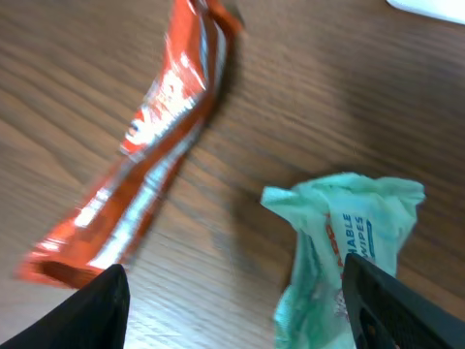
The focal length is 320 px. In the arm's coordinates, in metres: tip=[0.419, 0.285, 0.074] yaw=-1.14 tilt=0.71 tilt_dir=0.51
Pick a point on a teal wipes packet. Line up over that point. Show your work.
Teal wipes packet: at (349, 211)
Where the gripper would land: (236, 277)
Error right in the image ≈ 0.049 m
Error up in the image ≈ 0.028 m
Image right, in the arm's axes = (cos(yaw), sin(yaw)) = (cos(-1.14), sin(-1.14)) = (0.418, -0.909)
Image up, in the arm's axes = (-sin(yaw), cos(yaw)) = (0.909, 0.418)
Move = error right · image right + error up · image up = 0.049 · (0.418, -0.909) + 0.028 · (0.909, 0.418) = (0.046, -0.033) m
Target = tip + move = (0.419, 0.285) + (0.046, -0.033) = (0.465, 0.252) m
Distance to move = √(0.046² + (-0.033)²) = 0.057 m
Lined up before moving (within 0.02 m)? 0.057 ≥ 0.02, so no
